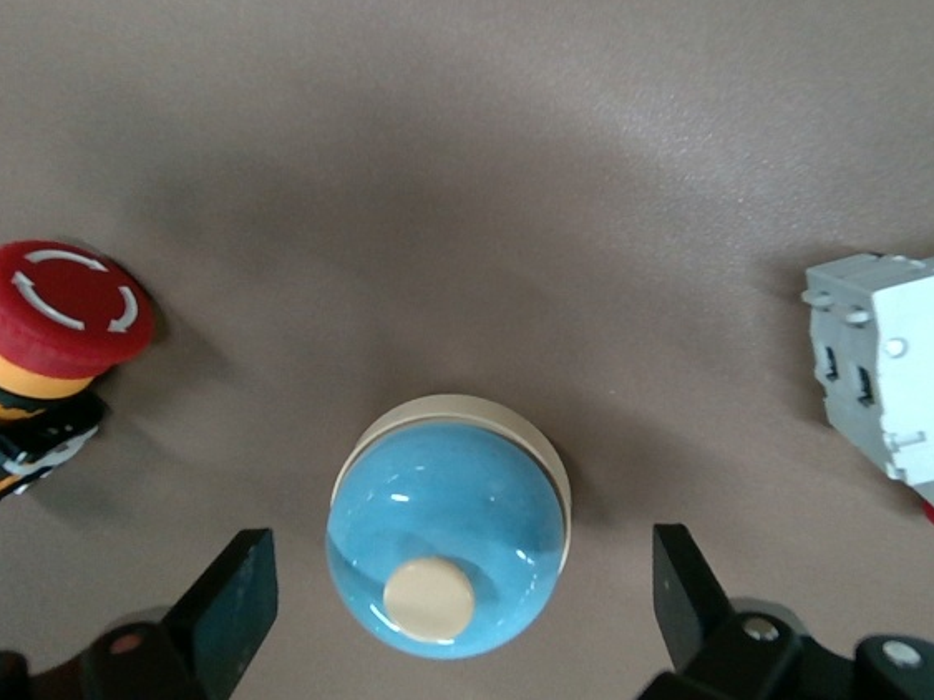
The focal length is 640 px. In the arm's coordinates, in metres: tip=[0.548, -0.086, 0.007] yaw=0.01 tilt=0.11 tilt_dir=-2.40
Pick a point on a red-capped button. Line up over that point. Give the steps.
Red-capped button: pixel (58, 309)
Spot straight below the gripper: (464, 538)
Gap right in the image ≈ -0.089 m
Gap up in the image ≈ 0.063 m
Image right, in the arm's axes = (cos(yaw), sin(yaw)) = (cos(0.01), sin(0.01)) = (1.000, 0.010)
Image up, in the arm's axes = (-sin(yaw), cos(yaw)) = (-0.010, 1.000)
Move = gap right × image right + gap up × image up = -0.089 × (1.000, 0.010) + 0.063 × (-0.010, 1.000) = (-0.090, 0.062) m
New position = tip + move = (0.548, -0.086) + (-0.090, 0.062) = (0.458, -0.024) m
Length of the move = √((-0.090)² + 0.062²) = 0.109 m
Already lined up (within 0.02 m)? 0.109 ≥ 0.02, so no
